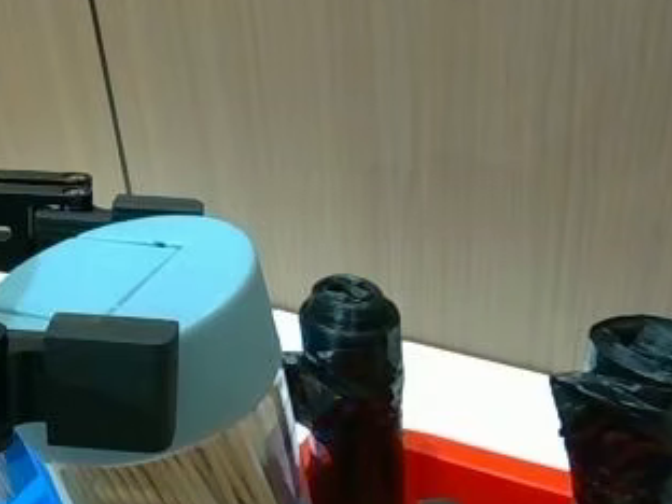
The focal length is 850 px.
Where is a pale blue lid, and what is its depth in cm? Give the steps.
Pixel: (171, 268)
Endpoints: (67, 241), (271, 382)
Span in the image = √((271 - 67)² + (382 - 241)²) = 248 px
Real span ≈ 4.8 cm
Distance = focal length · real span / span in the image = 850 · 4.8 / 248 = 16.5 cm
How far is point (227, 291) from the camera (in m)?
0.150
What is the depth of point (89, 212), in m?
0.182
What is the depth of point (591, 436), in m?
0.287
